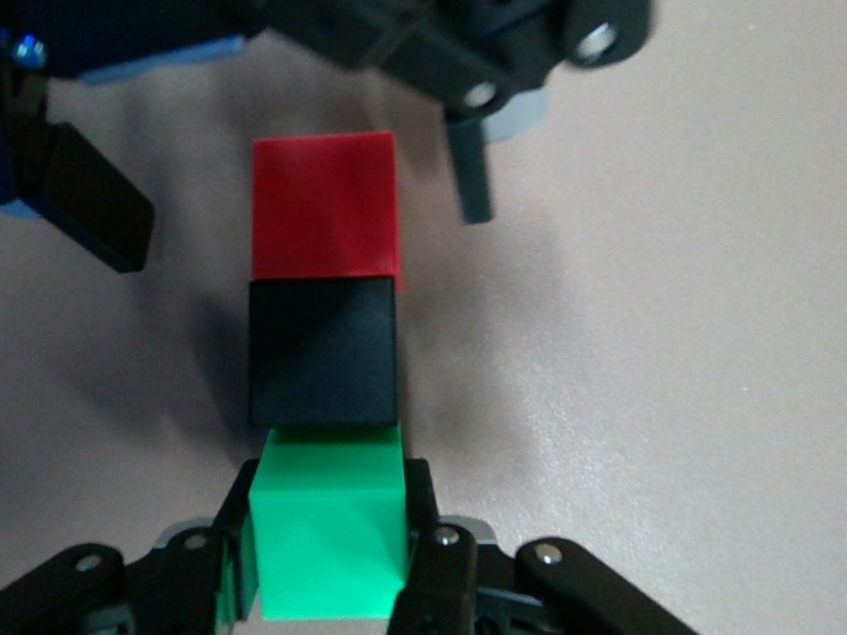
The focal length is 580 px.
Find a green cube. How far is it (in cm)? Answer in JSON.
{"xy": [331, 543], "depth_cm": 12.2}
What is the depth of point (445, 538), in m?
0.12
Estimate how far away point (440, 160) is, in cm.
17.0
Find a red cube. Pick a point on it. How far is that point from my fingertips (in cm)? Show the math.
Where the fingertips would meet: pixel (335, 489), depth ≈ 16.4 cm
Red cube: pixel (325, 206), depth ≈ 13.5 cm
Forward = object depth - fingertip depth = 13.5 - 16.4 = -2.9 cm
Right of the fingertips ≈ 0.0 cm
Down from the fingertips ≈ -7.7 cm
Straight-line distance = √(forward² + right² + down²) = √((-2.9)² + 0.0² + (-7.7)²) = 8.2 cm
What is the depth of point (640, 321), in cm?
16.4
